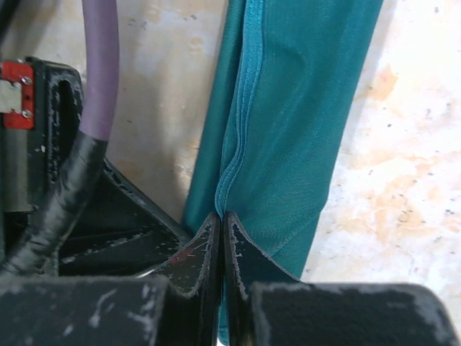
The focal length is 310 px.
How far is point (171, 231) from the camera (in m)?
0.166
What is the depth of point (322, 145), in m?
0.178
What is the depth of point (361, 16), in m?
0.163
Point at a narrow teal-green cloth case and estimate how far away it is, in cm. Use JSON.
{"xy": [295, 42], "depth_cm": 16.9}
